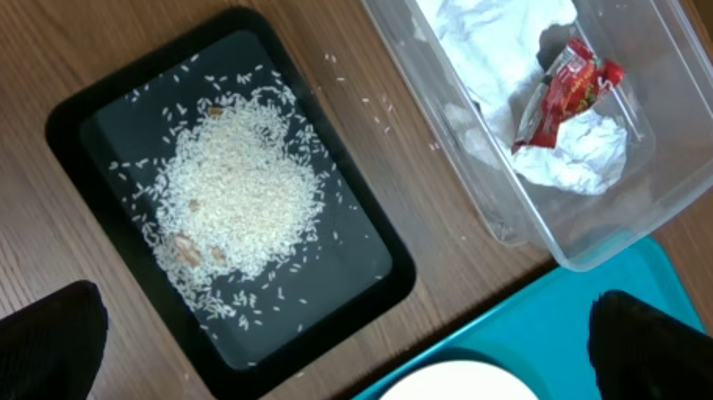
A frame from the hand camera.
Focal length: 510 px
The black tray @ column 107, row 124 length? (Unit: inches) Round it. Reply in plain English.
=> End to end, the black tray @ column 107, row 124 spans about 11 inches.
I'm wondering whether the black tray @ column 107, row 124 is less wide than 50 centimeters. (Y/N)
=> Y
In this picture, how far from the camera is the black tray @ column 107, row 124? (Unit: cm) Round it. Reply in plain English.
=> Seen from the camera, the black tray @ column 107, row 124 lies at a depth of 41 centimeters.
